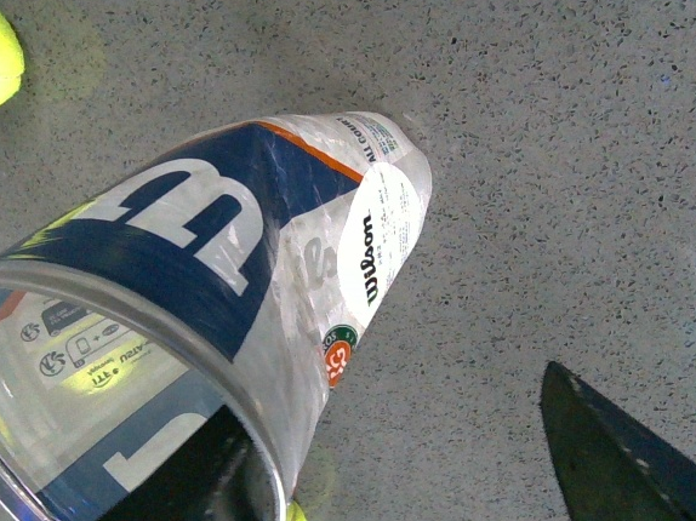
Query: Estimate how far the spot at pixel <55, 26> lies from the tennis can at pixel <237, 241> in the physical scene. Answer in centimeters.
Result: approx 28.5 centimeters
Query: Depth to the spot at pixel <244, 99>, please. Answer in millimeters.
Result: Roughly 271 millimeters from the viewpoint.
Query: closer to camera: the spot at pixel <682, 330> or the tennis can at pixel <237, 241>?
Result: The tennis can at pixel <237, 241>, by the look of it.
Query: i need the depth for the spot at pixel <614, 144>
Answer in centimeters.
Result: Approximately 22.3 centimeters.
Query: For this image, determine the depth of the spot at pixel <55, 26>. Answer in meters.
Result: Close to 0.290 meters.
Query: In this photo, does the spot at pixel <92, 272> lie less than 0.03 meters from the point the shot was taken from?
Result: No.
